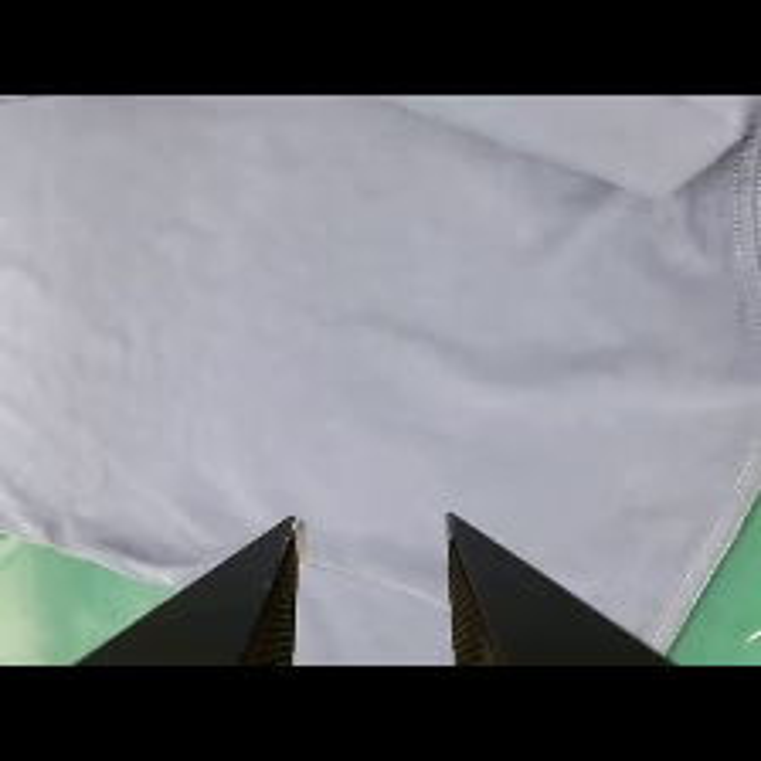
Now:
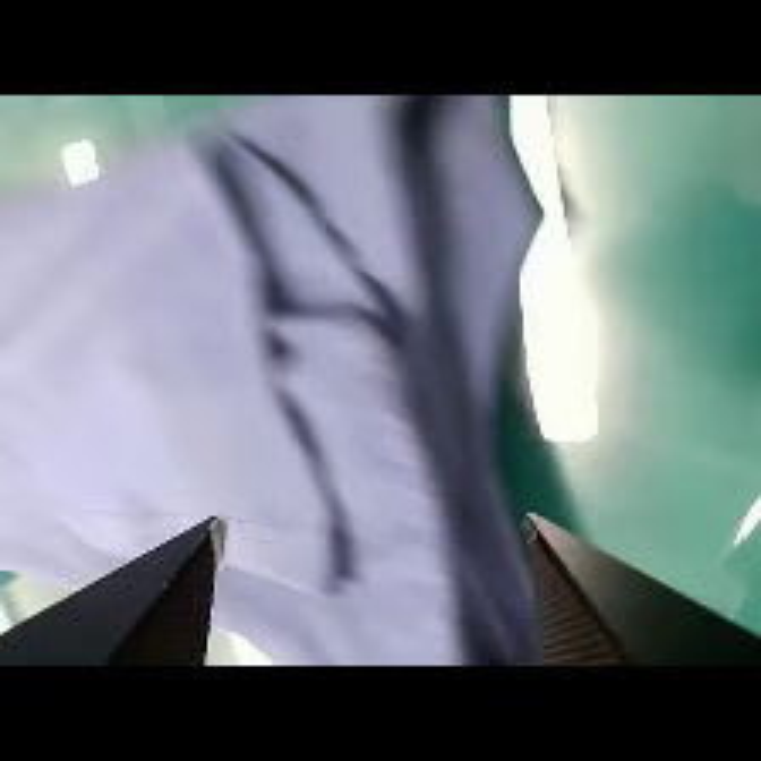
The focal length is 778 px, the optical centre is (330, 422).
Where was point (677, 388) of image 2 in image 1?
out of view
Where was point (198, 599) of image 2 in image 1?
on the gripper
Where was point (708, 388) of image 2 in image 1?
out of view
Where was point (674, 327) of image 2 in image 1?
out of view
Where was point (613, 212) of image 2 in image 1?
out of view
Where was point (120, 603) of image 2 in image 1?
on the gripper
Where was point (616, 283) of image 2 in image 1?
out of view
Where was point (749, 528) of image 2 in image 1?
out of view
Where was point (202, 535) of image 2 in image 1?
on the gripper
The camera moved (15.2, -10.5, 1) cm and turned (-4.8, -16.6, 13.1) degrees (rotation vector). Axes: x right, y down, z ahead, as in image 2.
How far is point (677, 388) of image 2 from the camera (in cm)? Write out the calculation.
Match in image 1: out of view, so can't triangulate
Depth ~ 21.0 cm
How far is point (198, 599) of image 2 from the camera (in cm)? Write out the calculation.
Match in image 1: it moves with the camera, so can't triangulate
Depth ~ 15.2 cm
